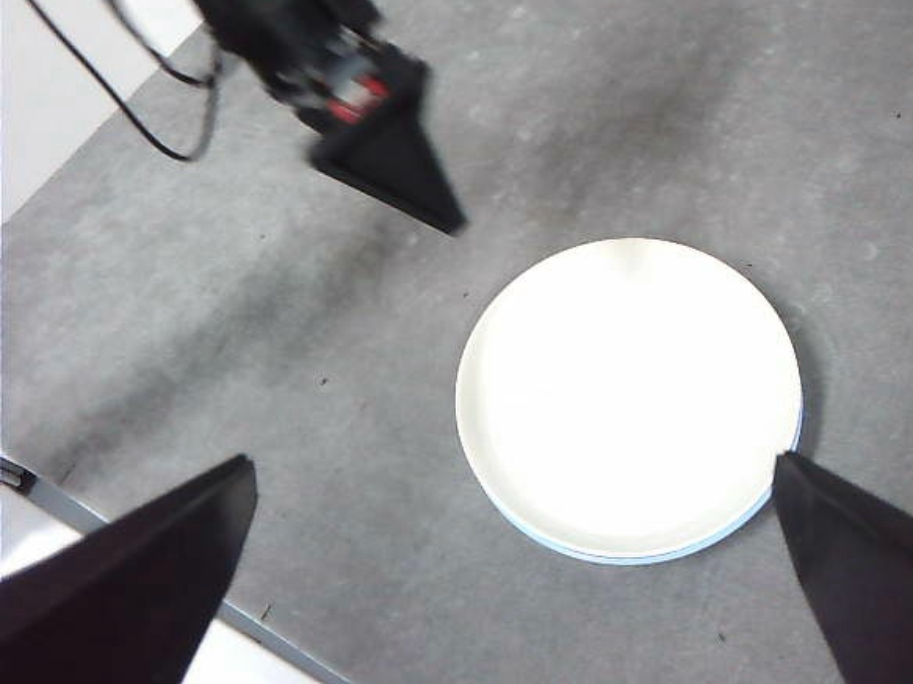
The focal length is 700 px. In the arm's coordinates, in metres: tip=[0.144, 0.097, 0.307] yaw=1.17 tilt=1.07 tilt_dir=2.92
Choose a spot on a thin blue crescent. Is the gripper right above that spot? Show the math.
Thin blue crescent: at (627, 561)
Where the gripper would land: below the picture
Offset right in the picture: about -0.025 m
Offset up in the picture: about 0.073 m
Picture right, in the arm's axes = (cos(yaw), sin(yaw)) = (cos(1.17), sin(1.17)) = (0.390, 0.921)
Picture up, in the arm's axes = (-sin(yaw), cos(yaw)) = (-0.921, 0.390)
Move = offset right * picture right + offset up * picture up = -0.025 * (0.390, 0.921) + 0.073 * (-0.921, 0.390) = (-0.077, 0.005) m
Goal = tip + move = (0.144, 0.097) + (-0.077, 0.005) = (0.067, 0.102) m
Distance to move = sqrt((-0.077)^2 + 0.005^2) = 0.077 m
Lined up (within 0.02 m)? 0.077 >= 0.02, so no
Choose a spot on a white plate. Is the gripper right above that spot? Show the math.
White plate: at (630, 395)
Where the gripper would land: below the picture
Offset right in the picture: about -0.013 m
Offset up in the picture: about 0.177 m
Picture right, in the arm's axes = (cos(yaw), sin(yaw)) = (cos(1.17), sin(1.17)) = (0.390, 0.921)
Picture up, in the arm's axes = (-sin(yaw), cos(yaw)) = (-0.921, 0.390)
Move = offset right * picture right + offset up * picture up = -0.013 * (0.390, 0.921) + 0.177 * (-0.921, 0.390) = (-0.168, 0.057) m
Goal = tip + move = (0.144, 0.097) + (-0.168, 0.057) = (-0.024, 0.154) m
Distance to move = sqrt((-0.168)^2 + 0.057^2) = 0.177 m
Lined up (within 0.02 m)? 0.177 >= 0.02, so no
